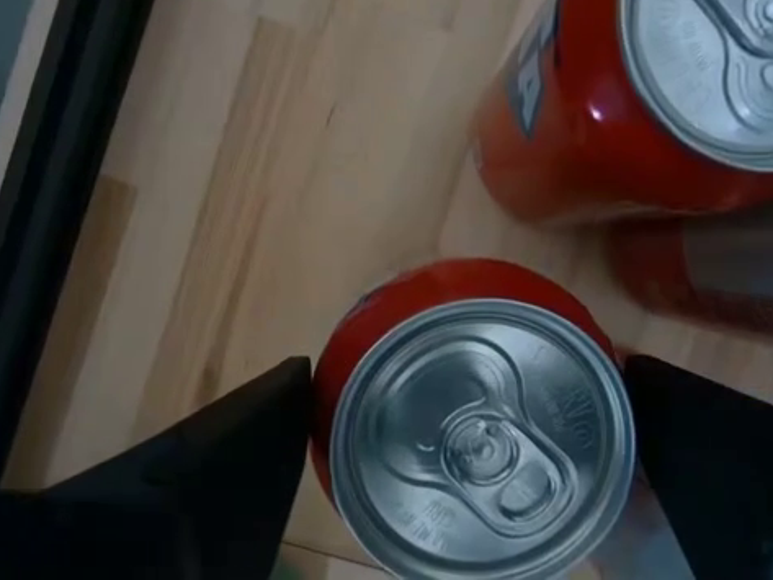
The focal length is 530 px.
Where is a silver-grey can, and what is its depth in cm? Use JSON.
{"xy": [484, 438], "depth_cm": 8.6}
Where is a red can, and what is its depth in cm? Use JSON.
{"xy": [641, 121], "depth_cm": 8.6}
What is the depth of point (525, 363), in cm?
8.5
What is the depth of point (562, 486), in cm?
8.7
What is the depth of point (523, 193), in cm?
15.7
